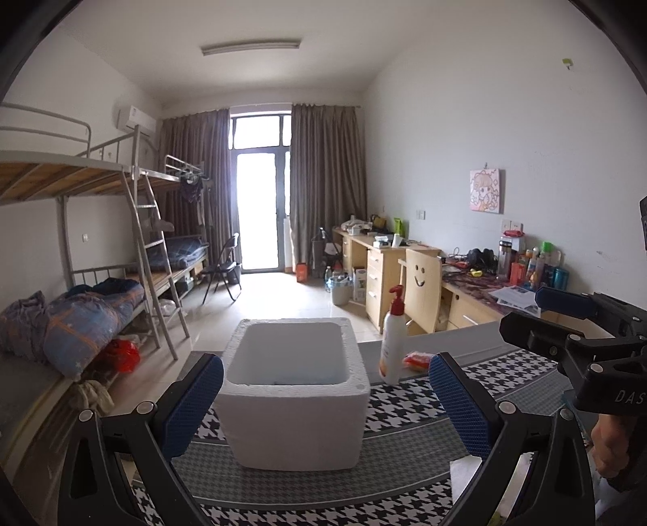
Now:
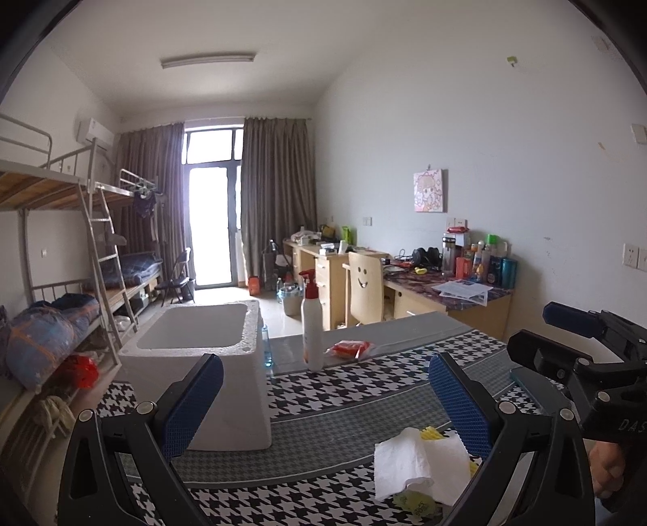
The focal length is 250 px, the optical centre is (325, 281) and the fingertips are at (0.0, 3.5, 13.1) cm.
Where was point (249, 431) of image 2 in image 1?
[340, 453]
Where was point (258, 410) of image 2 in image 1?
[356, 436]
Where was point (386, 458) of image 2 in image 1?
[462, 476]
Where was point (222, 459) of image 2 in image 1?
[307, 479]
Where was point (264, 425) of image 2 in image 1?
[356, 449]
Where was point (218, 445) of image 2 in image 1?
[303, 466]
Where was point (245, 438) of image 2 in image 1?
[334, 460]
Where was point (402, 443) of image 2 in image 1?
[476, 462]
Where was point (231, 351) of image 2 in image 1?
[343, 389]
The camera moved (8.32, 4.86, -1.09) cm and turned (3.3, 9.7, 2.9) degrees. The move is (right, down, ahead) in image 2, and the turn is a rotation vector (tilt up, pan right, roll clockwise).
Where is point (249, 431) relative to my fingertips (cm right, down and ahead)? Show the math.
In image 1: (340, 453)
Lens distortion: too large to triangulate
Depth by eye ≈ 25.9 cm
Right of the camera ≈ -9.4 cm
Down from the camera ≈ 18.5 cm
From the fingertips = (right, down, depth) - fingertips = (-9.4, 18.5, 25.9) - (0.0, 3.5, 13.1) = (-9.4, 15.0, 12.8) cm
Is that point where the fingertips would close? no
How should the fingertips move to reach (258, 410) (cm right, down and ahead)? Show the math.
In image 1: (356, 436)
Lens distortion: too large to triangulate
Depth by eye ≈ 25.4 cm
Right of the camera ≈ -7.7 cm
Down from the camera ≈ 14.9 cm
From the fingertips = (right, down, depth) - fingertips = (-7.7, 14.9, 25.4) - (0.0, 3.5, 13.1) = (-7.7, 11.4, 12.3) cm
Is that point where the fingertips would close? no
